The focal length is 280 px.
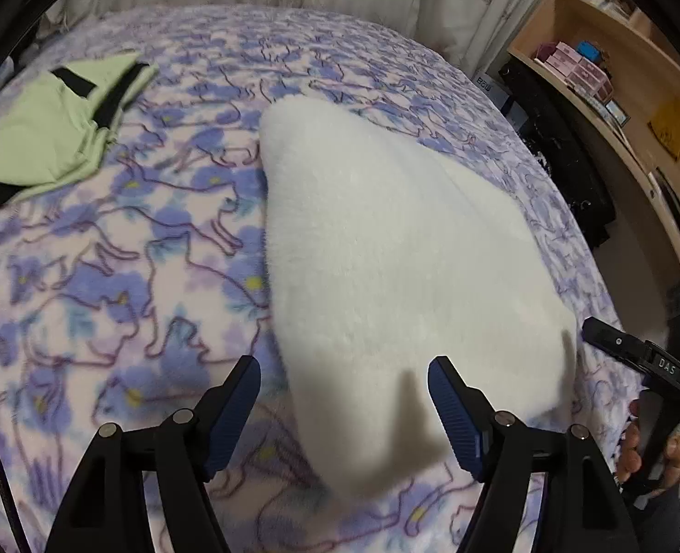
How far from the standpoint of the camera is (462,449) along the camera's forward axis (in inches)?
2.84

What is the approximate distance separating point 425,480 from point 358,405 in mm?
109

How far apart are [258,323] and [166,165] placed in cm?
18.9

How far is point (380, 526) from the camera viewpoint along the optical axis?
13.3 cm

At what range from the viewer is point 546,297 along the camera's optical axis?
0.715 feet

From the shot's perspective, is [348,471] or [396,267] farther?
[396,267]

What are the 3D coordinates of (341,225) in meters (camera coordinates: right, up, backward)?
(0.001, 0.028, -0.156)

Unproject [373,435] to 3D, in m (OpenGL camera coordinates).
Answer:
(0.016, -0.075, -0.119)

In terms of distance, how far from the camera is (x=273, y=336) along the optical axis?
7.38 inches

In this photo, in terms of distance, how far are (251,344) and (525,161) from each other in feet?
2.21

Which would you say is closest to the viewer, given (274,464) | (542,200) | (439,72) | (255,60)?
(274,464)

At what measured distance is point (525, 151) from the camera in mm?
568

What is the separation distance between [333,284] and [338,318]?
0.70 inches

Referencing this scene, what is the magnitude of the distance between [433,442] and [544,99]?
1.19m

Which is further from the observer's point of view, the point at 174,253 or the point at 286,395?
the point at 174,253

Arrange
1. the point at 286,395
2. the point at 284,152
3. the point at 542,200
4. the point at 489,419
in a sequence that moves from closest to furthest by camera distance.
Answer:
the point at 489,419
the point at 286,395
the point at 284,152
the point at 542,200

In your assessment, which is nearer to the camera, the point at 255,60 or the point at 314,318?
the point at 314,318

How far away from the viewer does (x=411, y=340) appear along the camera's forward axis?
141mm

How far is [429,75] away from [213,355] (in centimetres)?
79.3

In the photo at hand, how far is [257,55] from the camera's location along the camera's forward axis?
14.90 inches

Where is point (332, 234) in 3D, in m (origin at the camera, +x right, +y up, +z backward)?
(-0.004, 0.023, -0.154)

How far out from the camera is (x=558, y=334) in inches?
7.75

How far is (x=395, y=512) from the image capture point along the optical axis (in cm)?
14.1
